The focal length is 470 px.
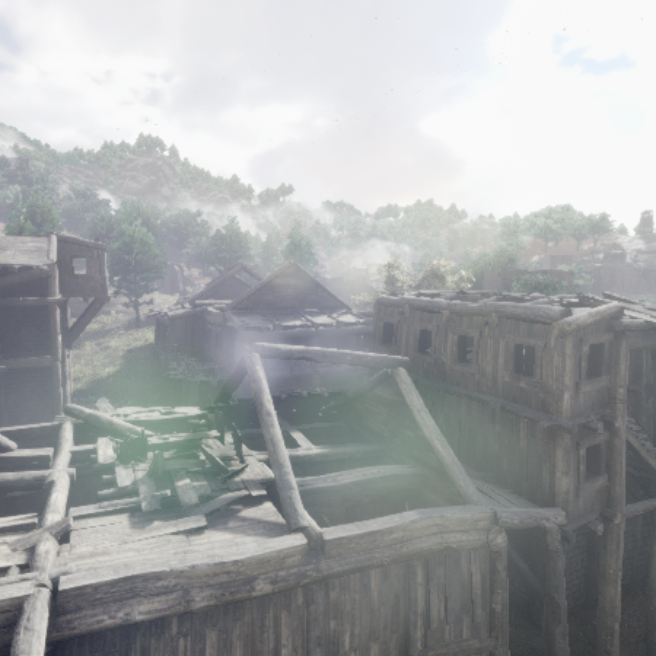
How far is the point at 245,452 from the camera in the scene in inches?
523

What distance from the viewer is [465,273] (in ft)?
111

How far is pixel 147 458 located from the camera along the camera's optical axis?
41.0 ft

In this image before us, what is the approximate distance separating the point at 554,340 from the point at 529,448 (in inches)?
127

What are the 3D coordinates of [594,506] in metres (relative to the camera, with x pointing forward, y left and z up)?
(13.70, -7.48, -5.02)

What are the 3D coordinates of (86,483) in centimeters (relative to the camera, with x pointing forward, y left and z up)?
(1585, 825, -528)

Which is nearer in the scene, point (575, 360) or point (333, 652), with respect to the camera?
point (333, 652)

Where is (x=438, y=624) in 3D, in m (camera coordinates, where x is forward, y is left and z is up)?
(10.69, -2.40, -6.53)

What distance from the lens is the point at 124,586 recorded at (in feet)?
25.8

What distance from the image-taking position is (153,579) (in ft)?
26.5

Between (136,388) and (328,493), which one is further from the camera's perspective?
(136,388)

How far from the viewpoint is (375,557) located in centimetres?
988

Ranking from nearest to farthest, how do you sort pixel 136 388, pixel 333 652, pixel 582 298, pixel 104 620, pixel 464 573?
pixel 104 620, pixel 333 652, pixel 464 573, pixel 582 298, pixel 136 388

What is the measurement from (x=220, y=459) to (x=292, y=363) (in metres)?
14.1

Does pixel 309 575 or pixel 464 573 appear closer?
pixel 309 575

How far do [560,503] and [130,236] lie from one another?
38424mm

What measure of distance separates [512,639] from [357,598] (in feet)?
28.3

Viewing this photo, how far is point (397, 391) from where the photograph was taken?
1492 cm

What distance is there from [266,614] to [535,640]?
11087 mm

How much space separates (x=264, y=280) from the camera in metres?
27.6

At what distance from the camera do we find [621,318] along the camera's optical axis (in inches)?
533

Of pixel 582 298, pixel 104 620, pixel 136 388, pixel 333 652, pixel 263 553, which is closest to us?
pixel 104 620

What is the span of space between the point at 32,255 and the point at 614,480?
23915 mm
